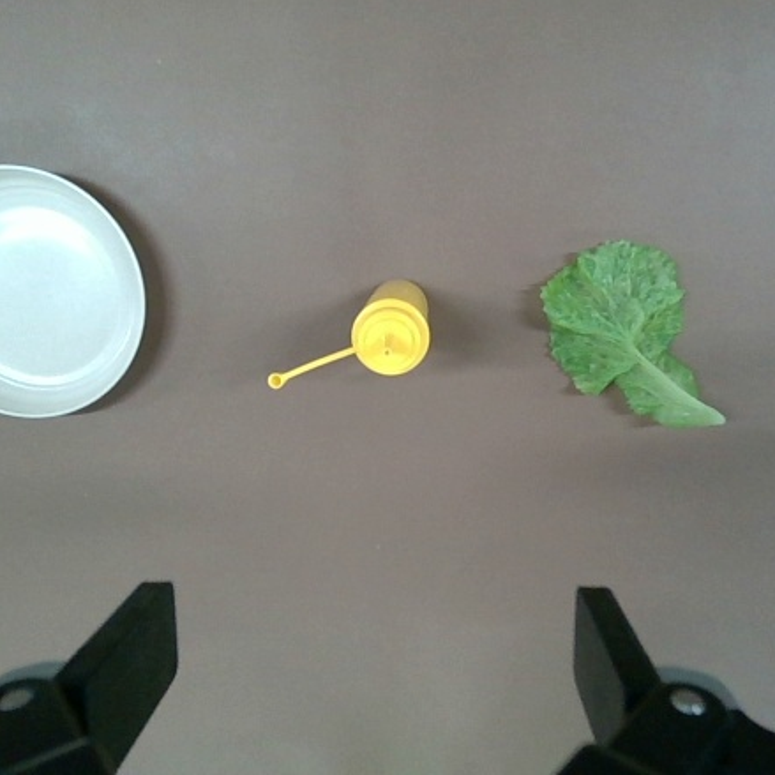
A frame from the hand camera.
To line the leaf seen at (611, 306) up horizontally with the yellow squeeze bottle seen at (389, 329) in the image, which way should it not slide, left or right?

right

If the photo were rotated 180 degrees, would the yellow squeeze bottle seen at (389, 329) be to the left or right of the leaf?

right

